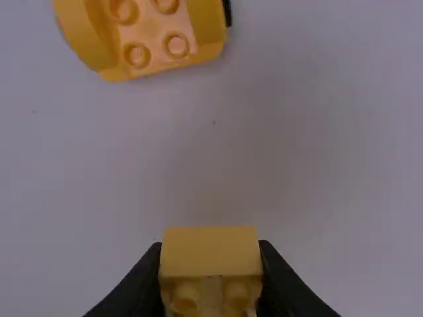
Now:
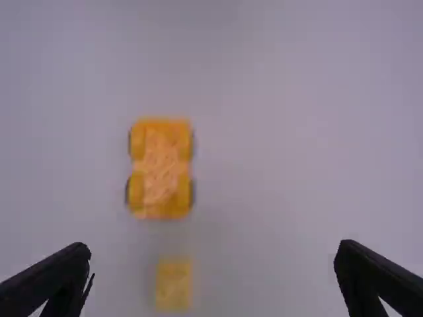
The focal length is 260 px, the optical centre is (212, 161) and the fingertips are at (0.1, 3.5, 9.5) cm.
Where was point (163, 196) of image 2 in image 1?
[151, 18]
